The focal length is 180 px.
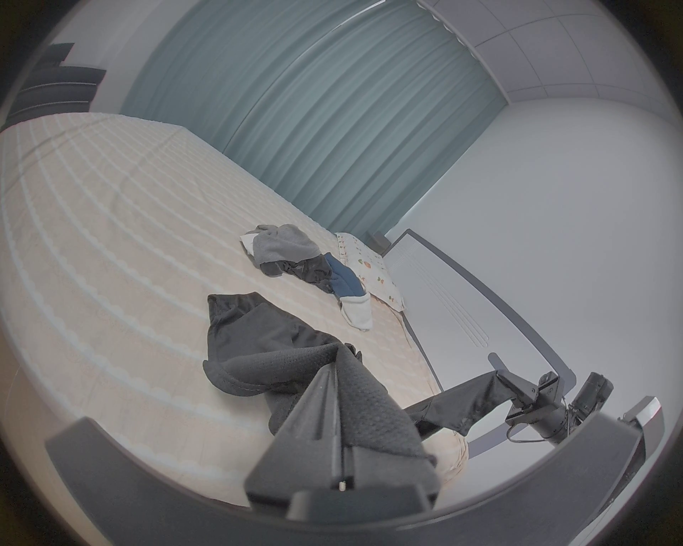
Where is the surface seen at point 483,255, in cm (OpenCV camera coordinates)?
(75.8, -9.3, 82.9)

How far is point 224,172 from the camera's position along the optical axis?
2.670 feet

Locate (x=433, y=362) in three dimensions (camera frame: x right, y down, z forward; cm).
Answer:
(41.8, 40.5, 73.1)

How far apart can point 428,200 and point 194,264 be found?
1.784 m

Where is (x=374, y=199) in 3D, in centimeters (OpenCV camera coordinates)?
(31.6, -69.4, 166.1)

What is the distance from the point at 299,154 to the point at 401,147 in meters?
0.906

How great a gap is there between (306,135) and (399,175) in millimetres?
901

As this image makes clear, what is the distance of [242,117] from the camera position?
1152mm

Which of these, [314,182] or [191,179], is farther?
[314,182]

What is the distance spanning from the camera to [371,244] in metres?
1.731

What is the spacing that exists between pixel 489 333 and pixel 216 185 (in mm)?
1279

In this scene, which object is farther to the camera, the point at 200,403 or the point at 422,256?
the point at 422,256

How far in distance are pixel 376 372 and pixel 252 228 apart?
0.627 meters

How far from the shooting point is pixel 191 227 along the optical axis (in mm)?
385

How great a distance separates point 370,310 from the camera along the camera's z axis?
0.630 metres

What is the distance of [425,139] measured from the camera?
139.0cm

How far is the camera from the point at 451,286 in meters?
0.877

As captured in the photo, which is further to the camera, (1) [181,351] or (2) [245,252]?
(2) [245,252]

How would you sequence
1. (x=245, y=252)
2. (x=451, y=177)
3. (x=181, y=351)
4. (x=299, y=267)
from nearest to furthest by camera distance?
(x=181, y=351) < (x=245, y=252) < (x=299, y=267) < (x=451, y=177)

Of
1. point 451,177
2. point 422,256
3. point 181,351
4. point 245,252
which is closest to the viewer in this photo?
point 181,351

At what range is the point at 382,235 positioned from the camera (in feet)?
5.831

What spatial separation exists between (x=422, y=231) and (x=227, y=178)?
136.7cm

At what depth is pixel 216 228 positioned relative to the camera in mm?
460
